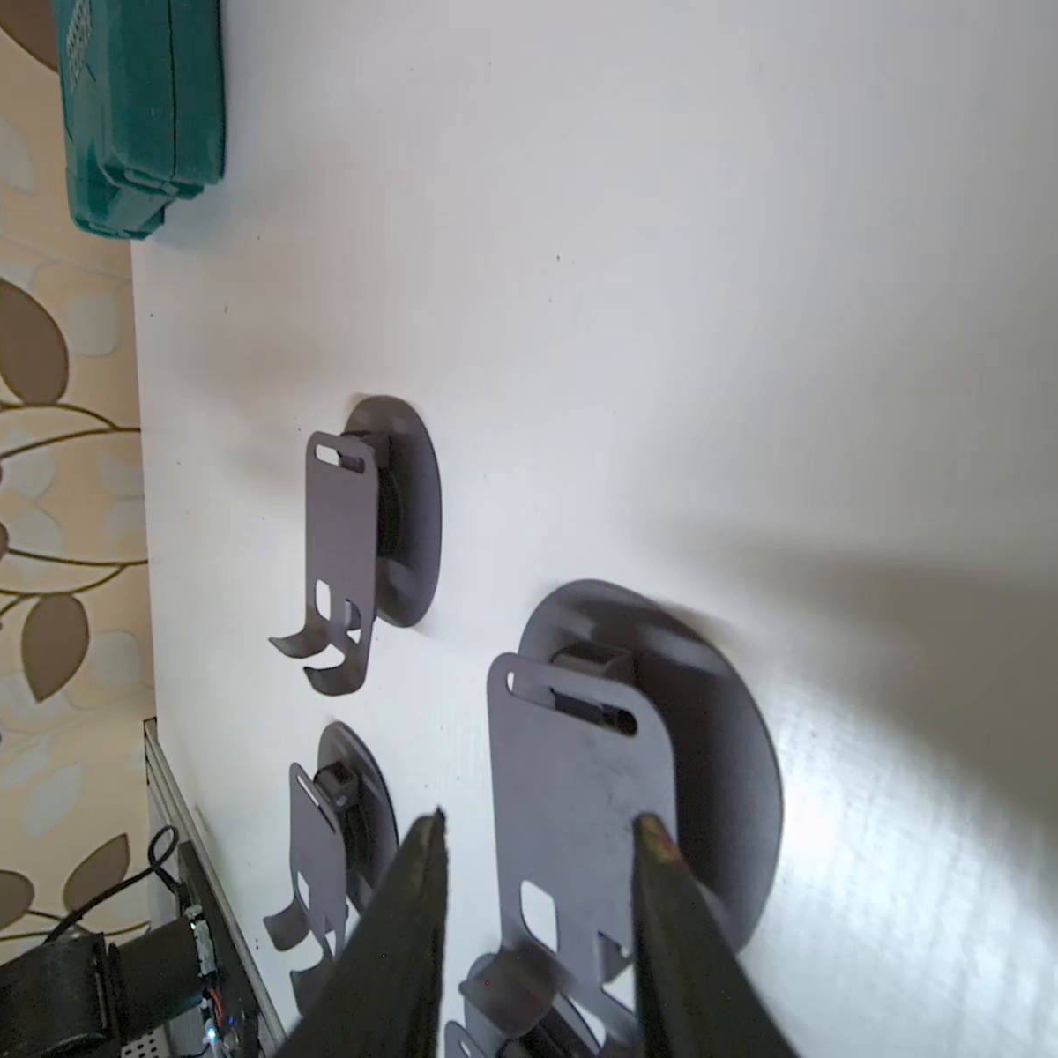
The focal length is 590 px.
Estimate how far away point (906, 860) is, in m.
0.104
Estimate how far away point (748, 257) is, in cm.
11.4
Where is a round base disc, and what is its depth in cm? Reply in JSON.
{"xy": [381, 413], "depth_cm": 22.1}
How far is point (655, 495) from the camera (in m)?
0.135
